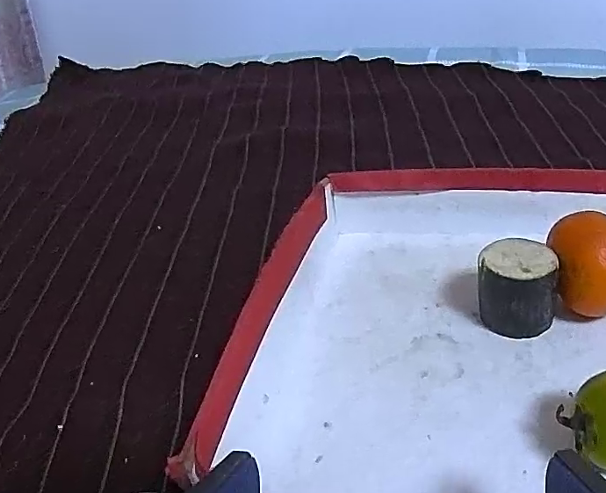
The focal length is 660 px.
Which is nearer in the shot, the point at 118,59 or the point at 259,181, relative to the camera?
the point at 259,181

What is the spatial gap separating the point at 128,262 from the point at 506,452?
0.23 metres

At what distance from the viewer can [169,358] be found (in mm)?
278

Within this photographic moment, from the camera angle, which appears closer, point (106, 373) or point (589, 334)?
point (589, 334)

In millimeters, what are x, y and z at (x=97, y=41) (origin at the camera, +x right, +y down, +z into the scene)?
(-372, -365, 1096)

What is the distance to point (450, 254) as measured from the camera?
31.0 centimetres

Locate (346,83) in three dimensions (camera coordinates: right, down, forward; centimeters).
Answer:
(3.5, -14.2, 56.1)

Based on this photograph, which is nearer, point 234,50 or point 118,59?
point 234,50

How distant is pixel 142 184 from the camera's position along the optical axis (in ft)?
1.44

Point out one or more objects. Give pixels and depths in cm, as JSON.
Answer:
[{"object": "dark striped cloth", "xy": [60, 250], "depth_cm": 37.9}, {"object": "red-rimmed white tray", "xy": [270, 285], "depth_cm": 26.2}]

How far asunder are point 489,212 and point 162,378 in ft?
0.57

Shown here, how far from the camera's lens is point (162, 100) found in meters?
0.59

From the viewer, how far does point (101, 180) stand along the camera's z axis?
0.46 metres

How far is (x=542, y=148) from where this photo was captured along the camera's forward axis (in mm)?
408

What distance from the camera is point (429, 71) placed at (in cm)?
56.3

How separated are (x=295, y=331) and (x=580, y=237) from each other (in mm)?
122

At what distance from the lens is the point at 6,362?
0.29 meters

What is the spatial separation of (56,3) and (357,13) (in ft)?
1.85
